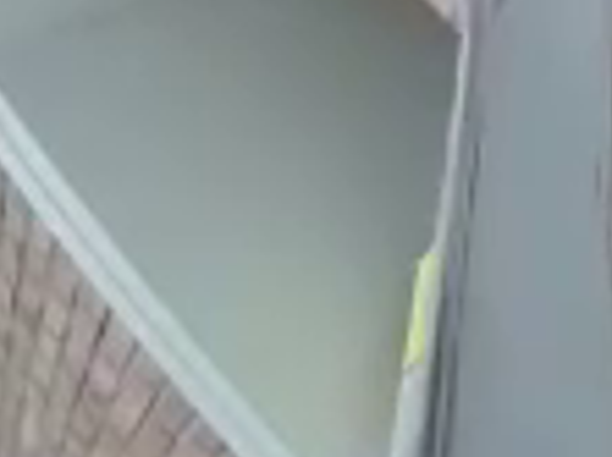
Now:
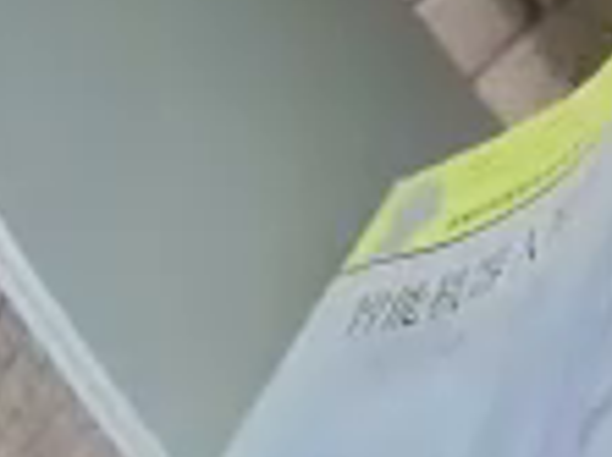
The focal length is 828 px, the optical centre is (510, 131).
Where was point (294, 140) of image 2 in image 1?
[377, 170]
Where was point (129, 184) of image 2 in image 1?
[234, 219]
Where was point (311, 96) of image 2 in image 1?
[387, 130]
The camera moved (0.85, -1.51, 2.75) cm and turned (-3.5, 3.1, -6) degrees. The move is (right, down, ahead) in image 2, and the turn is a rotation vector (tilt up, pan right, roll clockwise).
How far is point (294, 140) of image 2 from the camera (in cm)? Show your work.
Same point in image 1: (377, 170)
Lens distortion: small
With the camera's turn undone = (377, 170) rotated by (3.5, -3.1, 6) degrees = (330, 103)
Parallax in y = 103 - 140 = -37 px
Pixels from centre = 103 - 131 = -28 px
Depth = (focal length * move down - pixels from centre * move ahead) / parallax = (828 * (-1.51) - (-28) * 2.75) / (-37) = (-1250.28 - (-77)) / (-37) = -1173.28 / (-37) = 31.7 cm
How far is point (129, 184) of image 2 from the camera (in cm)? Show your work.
Same point in image 1: (234, 219)
Lens distortion: too large to triangulate
Depth by eye ≈ 26.8 cm
